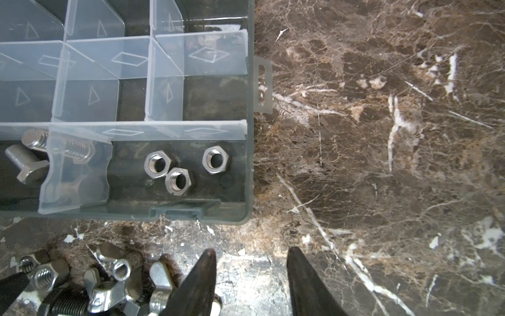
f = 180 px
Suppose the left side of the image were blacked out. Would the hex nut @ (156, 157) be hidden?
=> yes
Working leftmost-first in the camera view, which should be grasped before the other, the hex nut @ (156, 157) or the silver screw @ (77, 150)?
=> the silver screw
